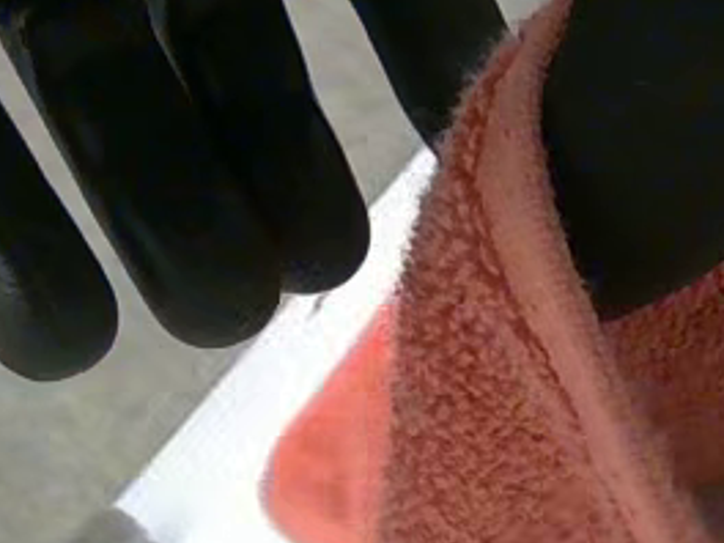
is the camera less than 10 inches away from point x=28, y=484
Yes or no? no
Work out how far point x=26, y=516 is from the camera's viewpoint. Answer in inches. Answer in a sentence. The camera sees point x=26, y=516 at a depth of 26.0 inches.
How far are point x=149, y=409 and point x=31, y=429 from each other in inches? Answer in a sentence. Measured in 3D, the distance from point x=149, y=409 to point x=31, y=429 is 2.9 inches.
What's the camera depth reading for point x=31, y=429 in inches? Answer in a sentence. Point x=31, y=429 is at a depth of 25.9 inches.
